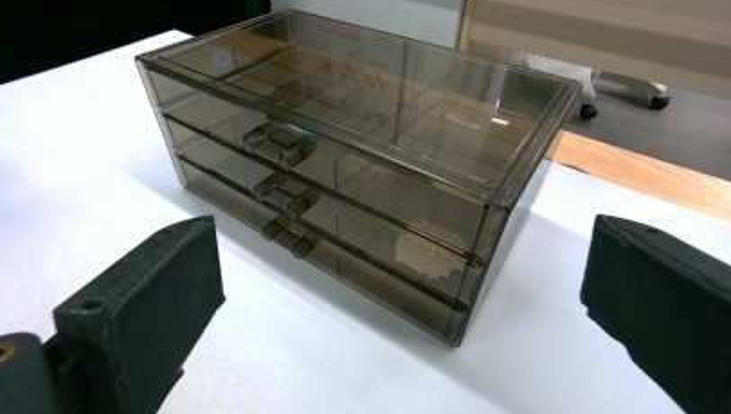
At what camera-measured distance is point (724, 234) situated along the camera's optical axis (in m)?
0.277

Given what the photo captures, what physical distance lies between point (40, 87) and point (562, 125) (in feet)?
1.713

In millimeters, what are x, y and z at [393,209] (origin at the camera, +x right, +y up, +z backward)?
(13, -1, -179)

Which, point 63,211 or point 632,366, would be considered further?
point 63,211

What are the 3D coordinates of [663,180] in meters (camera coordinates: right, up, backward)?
(0.271, 0.024, -0.352)

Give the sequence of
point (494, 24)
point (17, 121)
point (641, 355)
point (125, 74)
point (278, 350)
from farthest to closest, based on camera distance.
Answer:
point (494, 24) → point (125, 74) → point (17, 121) → point (278, 350) → point (641, 355)

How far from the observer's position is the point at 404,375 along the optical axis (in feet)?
0.657

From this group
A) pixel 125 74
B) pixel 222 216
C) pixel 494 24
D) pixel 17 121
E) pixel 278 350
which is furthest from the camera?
pixel 494 24

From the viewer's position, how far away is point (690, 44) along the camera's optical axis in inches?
40.92

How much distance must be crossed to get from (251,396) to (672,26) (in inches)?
53.14

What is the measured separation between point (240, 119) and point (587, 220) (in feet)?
0.817

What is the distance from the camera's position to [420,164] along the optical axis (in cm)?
15.8

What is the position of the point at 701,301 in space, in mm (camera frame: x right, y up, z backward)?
(56, -16, -65)

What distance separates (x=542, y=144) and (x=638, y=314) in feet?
0.356

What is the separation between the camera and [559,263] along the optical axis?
0.255m

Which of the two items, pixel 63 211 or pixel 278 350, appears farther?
pixel 63 211

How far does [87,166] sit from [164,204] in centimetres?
9.3

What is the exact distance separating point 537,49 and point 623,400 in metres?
1.263

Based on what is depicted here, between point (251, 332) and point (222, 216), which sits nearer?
point (251, 332)

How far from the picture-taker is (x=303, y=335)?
216mm

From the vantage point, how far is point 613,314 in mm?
84

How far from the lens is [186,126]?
0.247m

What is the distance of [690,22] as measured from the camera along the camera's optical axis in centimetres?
101.7
